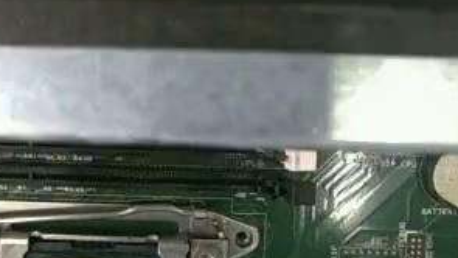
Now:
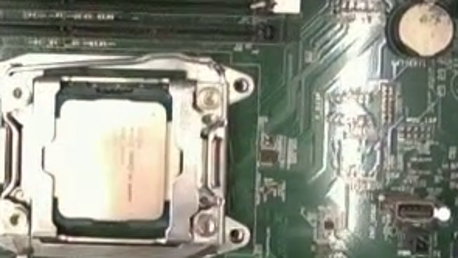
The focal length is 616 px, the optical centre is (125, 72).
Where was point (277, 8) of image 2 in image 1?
[288, 164]
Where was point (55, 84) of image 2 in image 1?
[23, 241]
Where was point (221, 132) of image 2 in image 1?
out of view
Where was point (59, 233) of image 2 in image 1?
out of view
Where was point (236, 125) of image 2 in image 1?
out of view
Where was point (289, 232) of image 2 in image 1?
out of view
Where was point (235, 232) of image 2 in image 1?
out of view
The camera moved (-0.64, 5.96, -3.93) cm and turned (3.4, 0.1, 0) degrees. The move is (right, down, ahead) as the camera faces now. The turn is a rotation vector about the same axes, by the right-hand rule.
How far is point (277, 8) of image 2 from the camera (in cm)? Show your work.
Same point in image 1: (288, 164)
Lens distortion: small
Corrected for the turn = (288, 164) rotated by (-3.4, -0.1, 0) degrees = (289, 202)
Parallax in y = 202 - 8 = 194 px
Pixels from centre = 202 - 72 = 130 px
Depth = (focal length * move down - pixels from centre * move ahead) / parallax = (616 * 5.96 - 130 * (-3.93)) / 194 = (3671.36 - (-510.9)) / 194 = 4182.26 / 194 = 21.6 cm
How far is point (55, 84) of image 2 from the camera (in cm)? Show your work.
Same point in image 1: (23, 241)
Lens distortion: small
Corrected for the turn = (23, 241) rotated by (-3.4, -0.1, 0) degrees = (20, 281)
Parallax in y = 281 - 84 = 197 px
Pixels from centre = 281 - 72 = 209 px
Depth = (focal length * move down - pixels from centre * move ahead) / parallax = (616 * 5.96 - 209 * (-3.93)) / 197 = (3671.36 - (-821.37)) / 197 = 4492.73 / 197 = 22.8 cm
